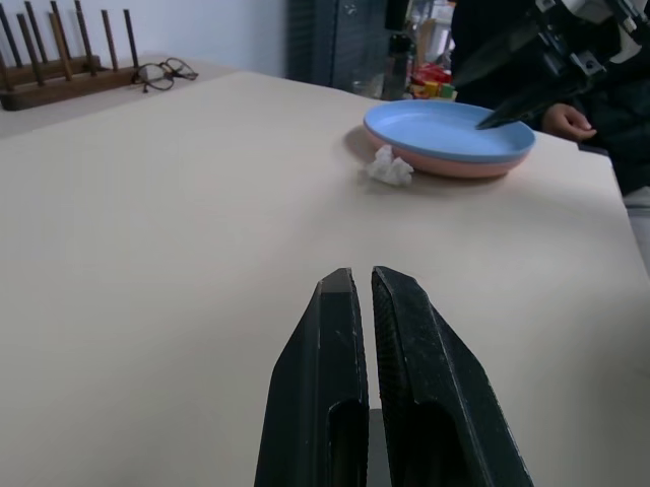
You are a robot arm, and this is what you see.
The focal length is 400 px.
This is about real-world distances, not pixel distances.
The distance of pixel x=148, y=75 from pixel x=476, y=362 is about 28.9 in.
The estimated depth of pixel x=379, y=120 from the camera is 19.5 in.
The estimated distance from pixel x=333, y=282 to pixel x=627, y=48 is 12.2 in.
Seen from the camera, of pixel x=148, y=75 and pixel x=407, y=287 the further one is pixel x=148, y=75.
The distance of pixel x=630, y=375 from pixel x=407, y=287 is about 8.8 in.
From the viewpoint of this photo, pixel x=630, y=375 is 8.9 in away.
